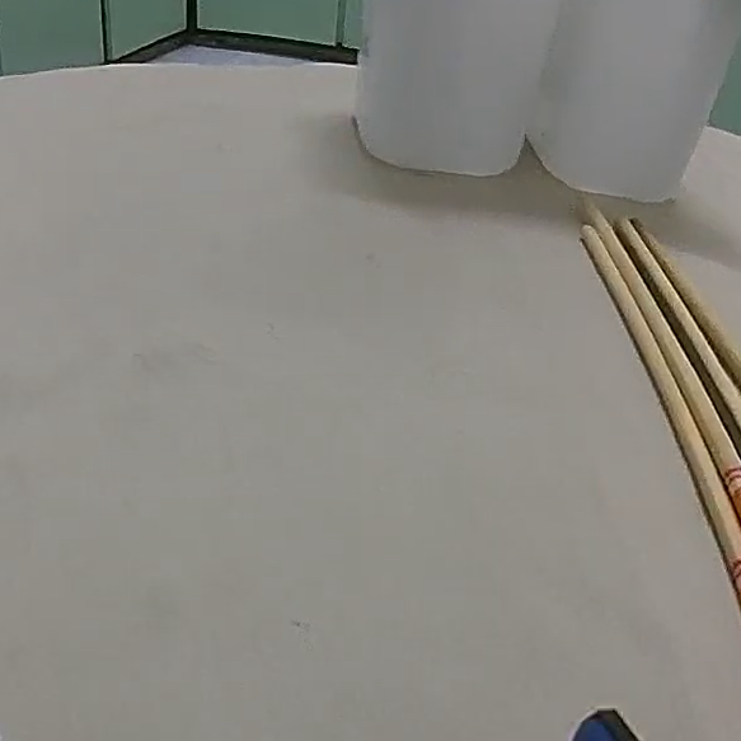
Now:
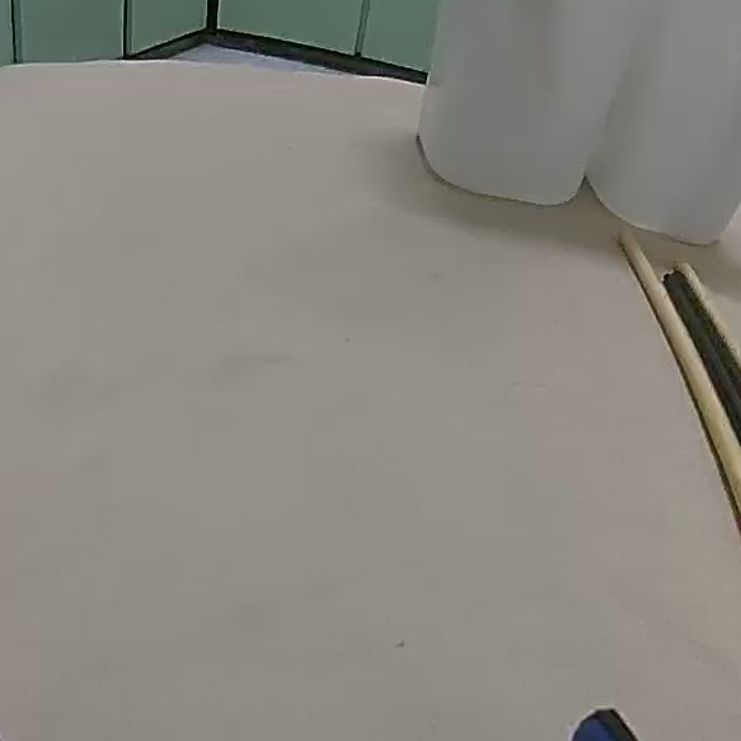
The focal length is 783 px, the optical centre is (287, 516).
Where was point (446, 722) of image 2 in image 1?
[352, 708]
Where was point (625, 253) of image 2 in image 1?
[586, 221]
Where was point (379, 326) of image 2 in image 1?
[306, 310]
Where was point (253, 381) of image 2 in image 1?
[173, 375]
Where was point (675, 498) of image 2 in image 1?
[616, 466]
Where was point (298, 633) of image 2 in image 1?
[202, 623]
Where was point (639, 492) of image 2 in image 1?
[576, 462]
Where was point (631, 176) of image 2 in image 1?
[578, 141]
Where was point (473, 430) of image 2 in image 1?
[397, 408]
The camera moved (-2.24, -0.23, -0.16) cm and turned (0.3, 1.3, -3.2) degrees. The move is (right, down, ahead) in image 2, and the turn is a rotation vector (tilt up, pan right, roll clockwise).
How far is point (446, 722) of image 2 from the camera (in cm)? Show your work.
Match in image 1: (352, 708)
Lens distortion: too large to triangulate
Estimated depth ≈ 13.7 cm
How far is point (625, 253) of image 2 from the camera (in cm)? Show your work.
Match in image 1: (586, 221)
Lens distortion: too large to triangulate
Estimated depth ≈ 27.4 cm
